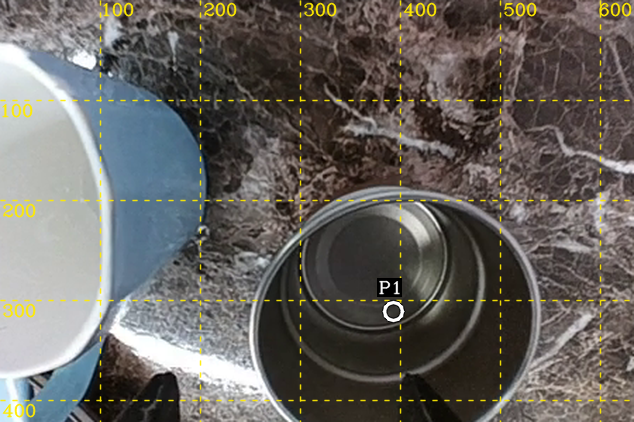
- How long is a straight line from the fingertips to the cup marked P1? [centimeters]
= 11.5
